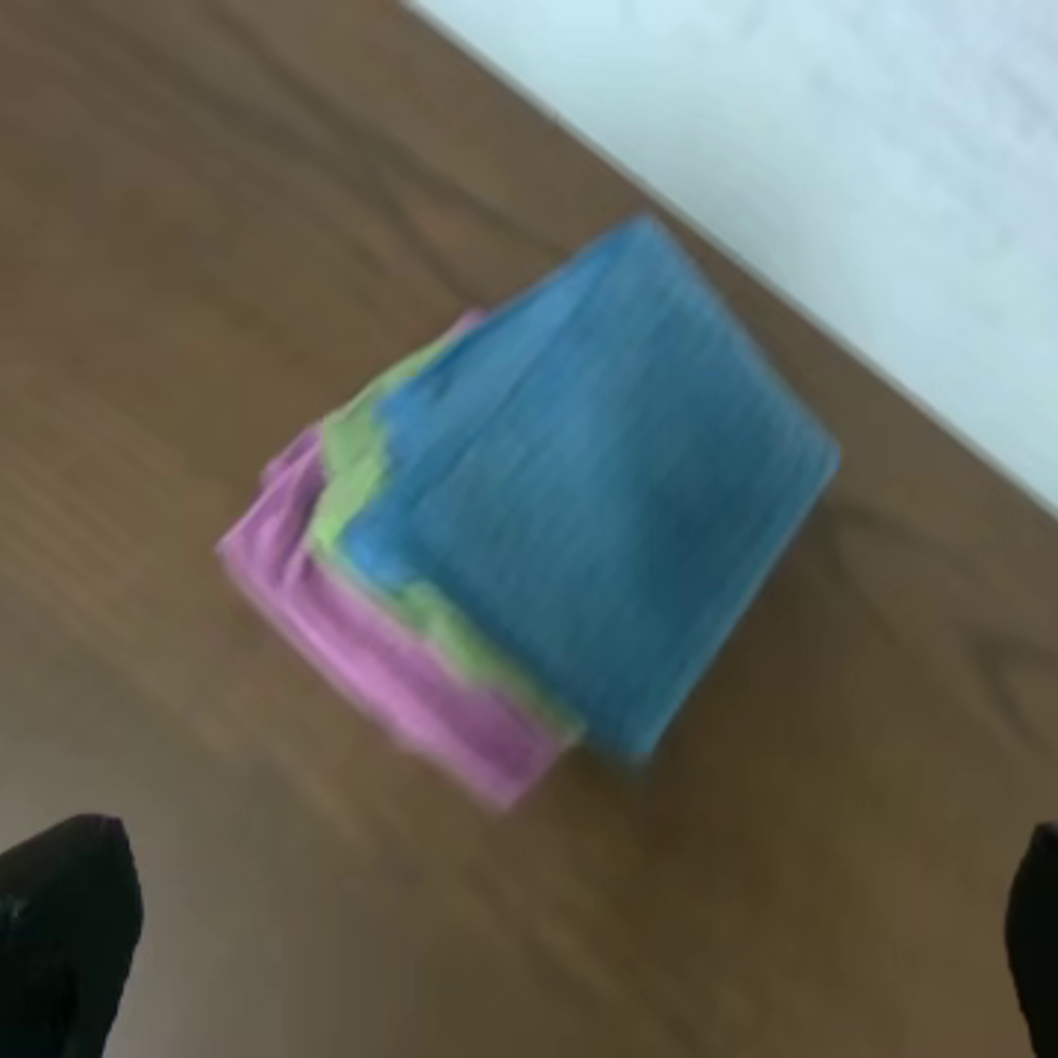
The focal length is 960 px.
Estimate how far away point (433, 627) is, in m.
0.31
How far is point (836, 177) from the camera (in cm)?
47.6
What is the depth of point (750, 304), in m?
0.51
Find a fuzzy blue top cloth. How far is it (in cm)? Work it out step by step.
Location: (612, 459)
Edge pixels: (448, 353), (760, 583)
Span in the image = √((760 - 448)² + (583 - 353)²) = 388 px
Actual span ≈ 13.1 cm
Distance from the camera = focal length · actual span / span in the image = 960 · 13.1 / 388 = 32.4 cm
